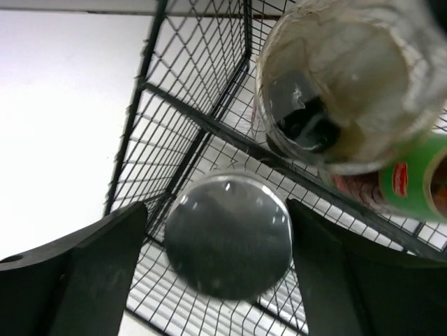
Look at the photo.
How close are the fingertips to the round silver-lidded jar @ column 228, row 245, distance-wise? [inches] Approximately 1.5 inches.
